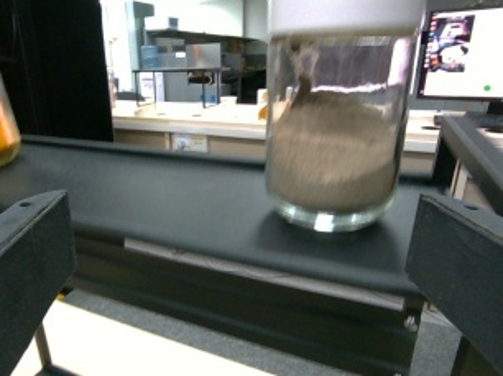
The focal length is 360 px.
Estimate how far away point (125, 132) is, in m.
1.820
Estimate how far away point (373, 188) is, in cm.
14.7
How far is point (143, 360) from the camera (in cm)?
43.5
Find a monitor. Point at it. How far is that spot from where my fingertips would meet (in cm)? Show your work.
Where the fingertips would meet: pixel (233, 200), depth: about 11.2 cm
Monitor: pixel (485, 51), depth: about 153.4 cm
Ahead = object depth - fingertip depth = 153.4 - 11.2 = 142.2 cm
Right of the fingertips: about 120.3 cm
Down from the fingertips: about -55.8 cm
Distance = sqrt(ahead^2 + right^2 + down^2) = sqrt(142.2^2 + 120.3^2 + (-55.8)^2) = 194.4 cm
